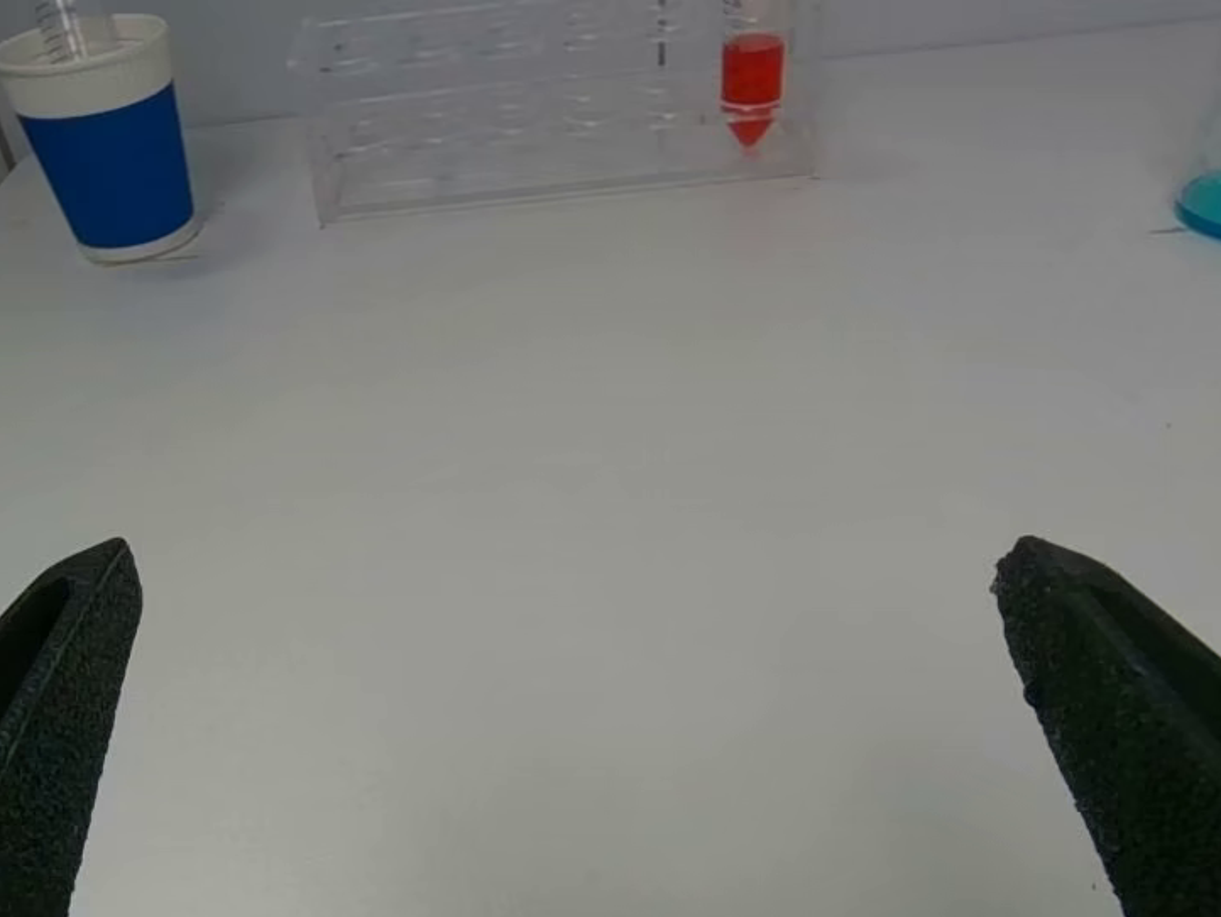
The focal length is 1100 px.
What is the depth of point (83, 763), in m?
0.105
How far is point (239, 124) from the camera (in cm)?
66.1
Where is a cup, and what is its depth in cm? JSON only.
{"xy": [93, 104], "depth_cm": 47.0}
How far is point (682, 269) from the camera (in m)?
0.461
